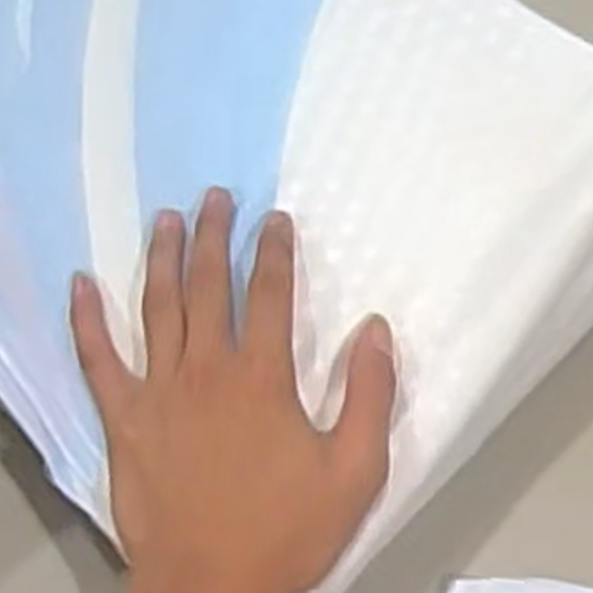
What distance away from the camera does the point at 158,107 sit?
581 millimetres

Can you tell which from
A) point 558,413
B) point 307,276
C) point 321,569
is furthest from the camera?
point 558,413

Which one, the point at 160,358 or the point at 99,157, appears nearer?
the point at 160,358

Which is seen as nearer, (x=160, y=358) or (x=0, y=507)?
(x=160, y=358)

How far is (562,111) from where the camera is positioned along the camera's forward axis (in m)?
0.556

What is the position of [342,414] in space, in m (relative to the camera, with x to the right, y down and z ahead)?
(0.019, 0.047, 0.503)

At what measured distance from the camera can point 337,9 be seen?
23.85 inches

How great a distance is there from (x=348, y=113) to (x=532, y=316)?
13.2 cm

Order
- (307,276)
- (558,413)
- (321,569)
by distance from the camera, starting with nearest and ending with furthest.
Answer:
(321,569) → (307,276) → (558,413)

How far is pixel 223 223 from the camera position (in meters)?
0.548

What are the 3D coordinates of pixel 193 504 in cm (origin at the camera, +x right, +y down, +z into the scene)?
(-3.9, 7.9, 47.8)

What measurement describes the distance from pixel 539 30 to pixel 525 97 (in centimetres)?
3.7

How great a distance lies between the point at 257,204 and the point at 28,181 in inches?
4.17

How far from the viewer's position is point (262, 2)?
0.610 m

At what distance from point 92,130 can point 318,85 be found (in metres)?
0.108

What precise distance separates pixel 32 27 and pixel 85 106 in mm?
55

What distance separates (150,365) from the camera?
0.512 metres

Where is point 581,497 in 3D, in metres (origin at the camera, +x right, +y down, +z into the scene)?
(0.143, 0.100, 0.633)

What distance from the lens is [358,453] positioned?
49.3 centimetres

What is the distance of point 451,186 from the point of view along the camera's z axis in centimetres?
55.2

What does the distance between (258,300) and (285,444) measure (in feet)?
0.220

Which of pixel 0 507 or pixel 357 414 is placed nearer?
pixel 357 414

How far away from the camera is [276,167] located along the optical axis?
1.859 ft
